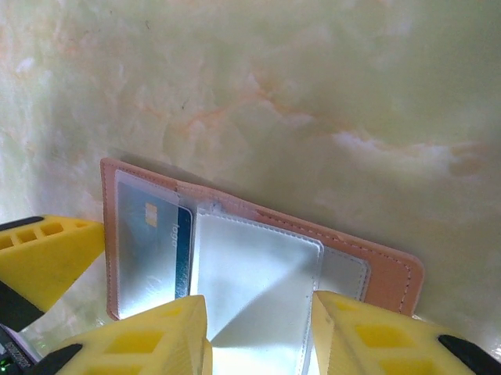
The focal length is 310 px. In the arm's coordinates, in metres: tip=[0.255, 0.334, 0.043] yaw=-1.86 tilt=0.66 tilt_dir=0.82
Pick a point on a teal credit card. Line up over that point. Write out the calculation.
Teal credit card: pixel (153, 226)
Going straight down, the gripper lands at: (294, 278)
Offset right in the image ≈ -0.074 m
Offset up in the image ≈ 0.010 m
Image right, in the arm's axes = (cos(yaw), sin(yaw)) = (cos(-1.86), sin(-1.86)) = (-0.285, -0.958)
Image up, in the arm's axes = (-sin(yaw), cos(yaw)) = (0.958, -0.285)
Move = offset right × image right + offset up × image up = -0.074 × (-0.285, -0.958) + 0.010 × (0.958, -0.285) = (0.031, 0.068) m
Goal = tip + move = (0.255, 0.334) + (0.031, 0.068) = (0.286, 0.402) m
Length of the move = √(0.031² + 0.068²) = 0.075 m
Lined up before moving (within 0.02 m)? 0.075 ≥ 0.02, so no
